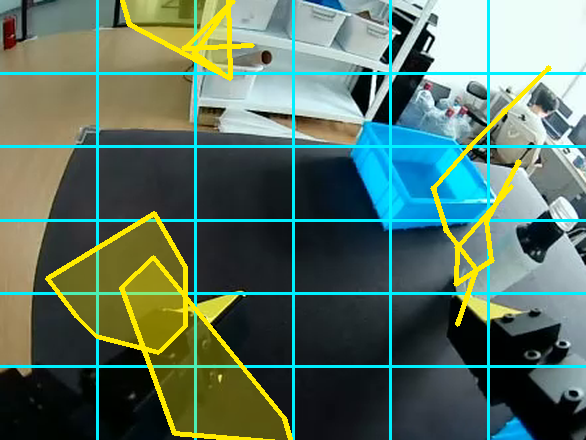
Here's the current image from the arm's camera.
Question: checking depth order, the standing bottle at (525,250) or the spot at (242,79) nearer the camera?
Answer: The standing bottle at (525,250)

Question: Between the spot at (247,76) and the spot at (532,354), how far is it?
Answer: About 156.2 cm

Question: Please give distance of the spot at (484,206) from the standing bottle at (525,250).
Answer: About 17.1 cm

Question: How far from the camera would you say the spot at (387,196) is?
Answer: About 37.4 cm

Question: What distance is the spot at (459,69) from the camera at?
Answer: About 184.7 cm

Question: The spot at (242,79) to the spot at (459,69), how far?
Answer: About 184.7 cm

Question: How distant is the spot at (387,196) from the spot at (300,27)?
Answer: About 121.6 cm

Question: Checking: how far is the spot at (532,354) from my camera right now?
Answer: About 4.7 cm

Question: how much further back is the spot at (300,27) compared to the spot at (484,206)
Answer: About 76.0 cm

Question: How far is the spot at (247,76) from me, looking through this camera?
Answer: About 135.2 cm

